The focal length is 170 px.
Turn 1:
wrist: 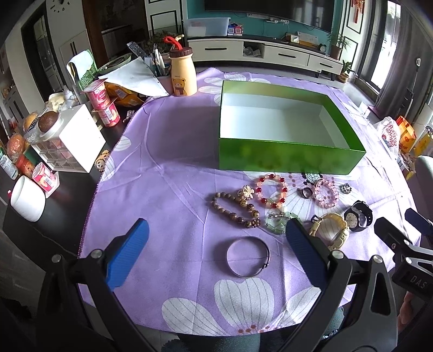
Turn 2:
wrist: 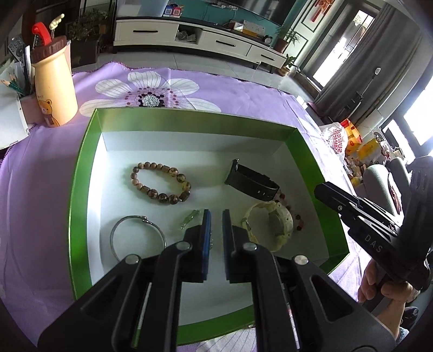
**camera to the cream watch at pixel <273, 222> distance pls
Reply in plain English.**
Along the camera's viewing axis, the cream watch at pixel <273, 222> is 7.7 inches out.

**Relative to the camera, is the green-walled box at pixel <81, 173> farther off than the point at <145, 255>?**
No.

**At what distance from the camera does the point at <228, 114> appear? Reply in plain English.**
The point at <228, 114> sits 7.3 inches from the camera.

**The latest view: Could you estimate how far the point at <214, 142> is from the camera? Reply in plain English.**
Seen from the camera, the point at <214, 142> lies at a depth of 8.8 inches.

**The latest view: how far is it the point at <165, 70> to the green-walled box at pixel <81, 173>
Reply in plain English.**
The point at <165, 70> and the green-walled box at pixel <81, 173> sit about 12.8 inches from each other.

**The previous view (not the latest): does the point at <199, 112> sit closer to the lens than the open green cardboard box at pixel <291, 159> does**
No.

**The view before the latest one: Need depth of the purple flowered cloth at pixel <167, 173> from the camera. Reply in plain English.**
The range from the camera to the purple flowered cloth at pixel <167, 173> is 11.0 inches.

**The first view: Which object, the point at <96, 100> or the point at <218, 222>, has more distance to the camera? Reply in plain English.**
In terms of distance to the camera, between the point at <96, 100> and the point at <218, 222> the larger belongs to the point at <96, 100>.

